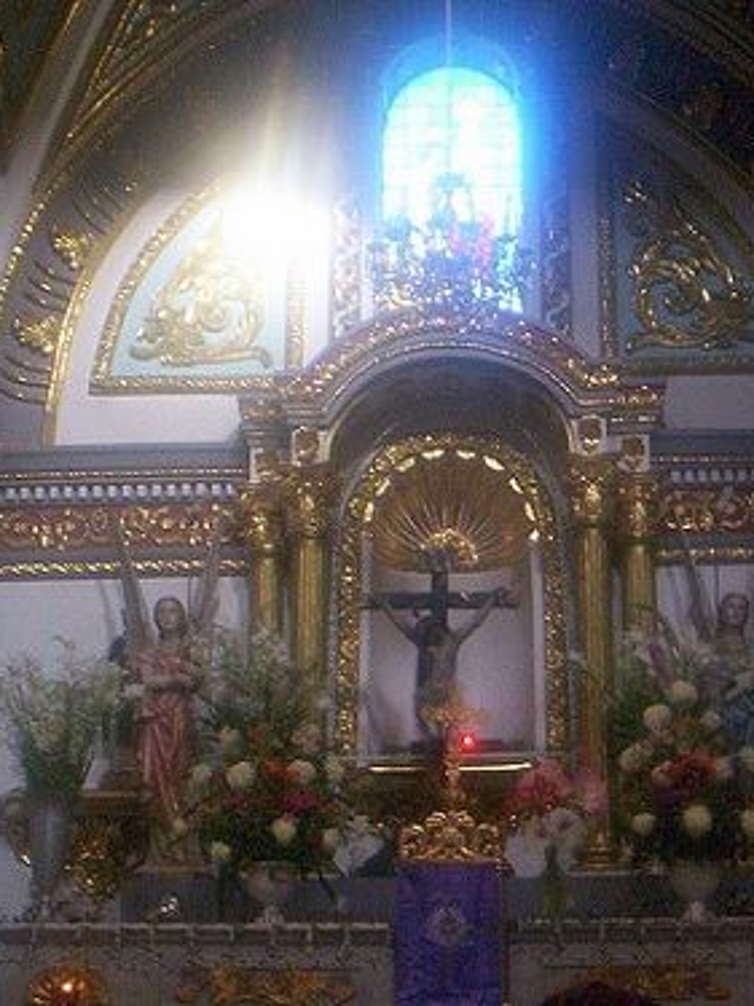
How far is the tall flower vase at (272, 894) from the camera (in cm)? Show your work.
Endpoints: (268, 862), (268, 926)
True size ≈ 33.2 cm
Size in the image = 926 - 862 = 64 px
Focal length ≈ 1950 px
Depth = focal length * true size / size in the image = 1950 * 33.2 / 64 = 1011.6 cm
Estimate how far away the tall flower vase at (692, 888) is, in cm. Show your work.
Endpoints: (695, 861), (695, 923)
True size ≈ 32.0 cm
Size in the image = 923 - 861 = 62 px
Depth = focal length * true size / size in the image = 1950 * 32.0 / 62 = 1006.5 cm
